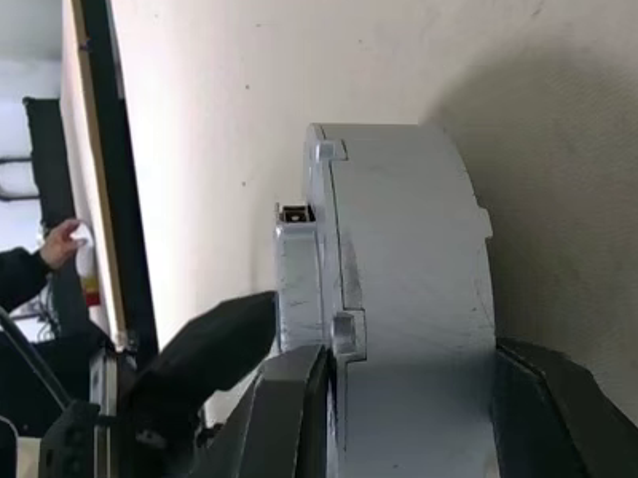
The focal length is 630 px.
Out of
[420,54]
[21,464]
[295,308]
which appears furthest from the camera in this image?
[21,464]

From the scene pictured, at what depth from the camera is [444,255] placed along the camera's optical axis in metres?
0.095

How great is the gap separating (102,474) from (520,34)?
180 millimetres

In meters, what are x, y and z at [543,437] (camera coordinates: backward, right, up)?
(-0.072, 0.027, -0.024)

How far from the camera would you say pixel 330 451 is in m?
0.096

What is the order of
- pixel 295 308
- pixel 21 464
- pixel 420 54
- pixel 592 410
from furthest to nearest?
pixel 21 464 → pixel 420 54 → pixel 295 308 → pixel 592 410

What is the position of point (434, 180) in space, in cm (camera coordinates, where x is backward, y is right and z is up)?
(-10.0, 1.9, 0.9)

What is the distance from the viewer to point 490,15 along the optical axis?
0.124 metres

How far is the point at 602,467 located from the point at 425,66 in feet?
0.343

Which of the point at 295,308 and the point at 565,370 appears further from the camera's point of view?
the point at 295,308

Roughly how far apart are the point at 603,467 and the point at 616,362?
46 millimetres

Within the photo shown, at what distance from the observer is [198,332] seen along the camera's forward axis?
23.1 cm

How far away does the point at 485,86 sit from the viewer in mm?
126

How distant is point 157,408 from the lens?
219mm

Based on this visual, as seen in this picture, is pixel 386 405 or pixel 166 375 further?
pixel 166 375

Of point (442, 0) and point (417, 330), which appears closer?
point (417, 330)

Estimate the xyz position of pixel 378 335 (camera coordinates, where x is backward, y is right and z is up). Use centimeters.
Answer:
(-9.1, 0.9, -1.4)

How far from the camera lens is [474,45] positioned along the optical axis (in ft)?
0.422

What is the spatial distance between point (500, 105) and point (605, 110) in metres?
0.026

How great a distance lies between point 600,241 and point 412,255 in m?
0.035

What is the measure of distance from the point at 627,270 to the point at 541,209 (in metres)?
0.021

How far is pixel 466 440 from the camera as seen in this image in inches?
3.72

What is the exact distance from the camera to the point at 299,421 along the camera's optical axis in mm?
71
